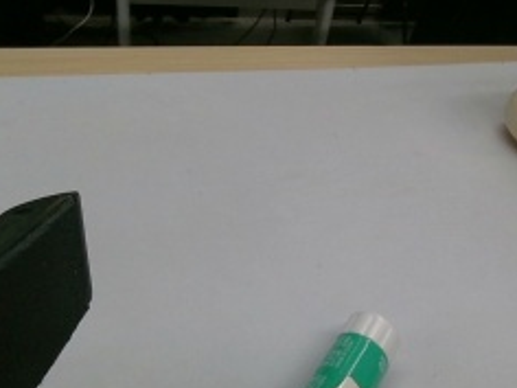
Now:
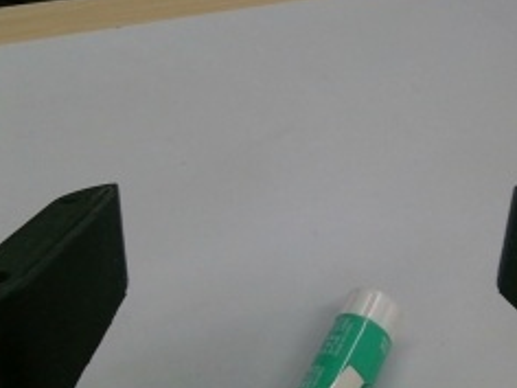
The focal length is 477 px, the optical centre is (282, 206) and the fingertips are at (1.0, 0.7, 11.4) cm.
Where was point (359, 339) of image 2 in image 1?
[362, 355]
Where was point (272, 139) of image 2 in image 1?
[282, 182]
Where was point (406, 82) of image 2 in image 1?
[408, 146]
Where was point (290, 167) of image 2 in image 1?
[298, 208]
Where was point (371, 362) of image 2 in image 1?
[370, 378]
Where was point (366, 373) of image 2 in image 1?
[365, 387]
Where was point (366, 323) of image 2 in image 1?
[368, 342]
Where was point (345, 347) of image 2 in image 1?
[345, 360]
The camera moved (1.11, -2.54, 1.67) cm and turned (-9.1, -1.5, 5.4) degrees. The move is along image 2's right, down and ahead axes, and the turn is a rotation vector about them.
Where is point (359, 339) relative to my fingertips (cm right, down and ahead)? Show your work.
In image 1: (362, 355)
Lens distortion: small
Corrected for the turn = (362, 355) rotated by (9.1, 1.5, -5.4) degrees = (382, 267)
Shift in y = 267 - 339 = -72 px
Pixels from centre = 267 - 206 = 61 px
Depth = (focal length × move down - pixels from centre × move ahead) / shift = (477 × (-2.54) - 61 × 1.67) / (-72) = (-1211.58 - 101.87) / (-72) = -1313.45 / (-72) = 18.2 cm
Right of the camera = (x - centre x) × depth / focal length = (359 - 282) × 18.2 / 477 = 2.9 cm
Down from the camera = (y - centre y) × depth / focal length = (339 - 206) × 18.2 / 477 = 5.1 cm
From the fingertips = (right, down, depth) - fingertips = (2.9, 5.1, 18.2) - (1.0, 0.7, 11.4) = (1.9, 4.4, 6.8) cm
If I closed now, would that point be between the fingertips? no
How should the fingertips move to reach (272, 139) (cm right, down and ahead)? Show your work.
In image 1: (282, 182)
Lens distortion: small
Corrected for the turn = (282, 182) rotated by (9.1, 1.5, -5.4) degrees = (289, 104)
Shift in y = 104 - 139 = -35 px
Pixels from centre = 104 - 206 = -102 px
Depth = (focal length × move down - pixels from centre × move ahead) / shift = (477 × (-2.54) - (-102) × 1.67) / (-35) = (-1211.58 - (-170.34)) / (-35) = -1041.24 / (-35) = 29.7 cm
Right of the camera = (x - centre x) × depth / focal length = (272 - 282) × 29.7 / 477 = -0.6 cm
Down from the camera = (y - centre y) × depth / focal length = (139 - 206) × 29.7 / 477 = -4.2 cm
From the fingertips = (right, down, depth) - fingertips = (-0.6, -4.2, 29.7) - (1.0, 0.7, 11.4) = (-1.6, -4.9, 18.3) cm
If I closed now, would that point be between the fingertips? no
